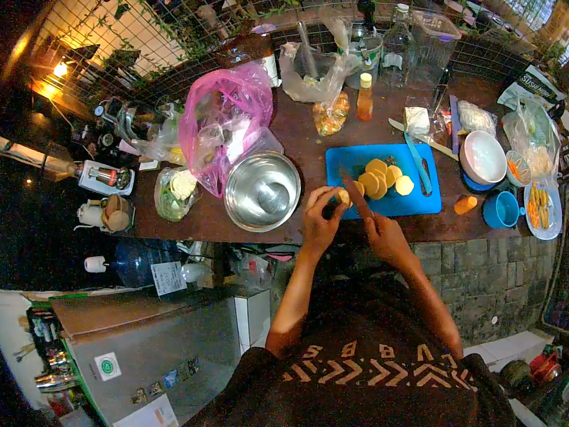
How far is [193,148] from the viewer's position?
1.882 ft

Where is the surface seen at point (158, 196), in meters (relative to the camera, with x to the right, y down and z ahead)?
(-0.427, -0.060, 0.652)

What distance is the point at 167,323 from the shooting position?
810mm

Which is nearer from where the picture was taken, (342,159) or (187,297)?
(342,159)

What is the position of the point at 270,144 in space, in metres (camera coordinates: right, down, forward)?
(-0.044, -0.200, 0.612)

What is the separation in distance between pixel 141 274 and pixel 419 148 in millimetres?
1203

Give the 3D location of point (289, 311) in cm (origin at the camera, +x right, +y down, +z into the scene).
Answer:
(0.7, 20.1, 41.7)

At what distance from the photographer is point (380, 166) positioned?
0.484 meters

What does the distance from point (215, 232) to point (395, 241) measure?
0.932 m

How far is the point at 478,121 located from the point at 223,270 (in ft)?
4.381

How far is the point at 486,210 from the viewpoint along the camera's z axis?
1.317 feet

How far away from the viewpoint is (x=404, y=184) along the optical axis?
0.475 meters

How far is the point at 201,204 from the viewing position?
1114 mm

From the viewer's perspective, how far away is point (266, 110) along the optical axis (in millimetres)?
560

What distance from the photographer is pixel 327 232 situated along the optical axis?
0.455 meters

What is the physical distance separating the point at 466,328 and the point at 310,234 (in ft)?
5.619

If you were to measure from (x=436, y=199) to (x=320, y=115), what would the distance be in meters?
0.383

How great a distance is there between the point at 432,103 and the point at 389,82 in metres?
0.146

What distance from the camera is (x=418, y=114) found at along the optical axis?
0.457 metres
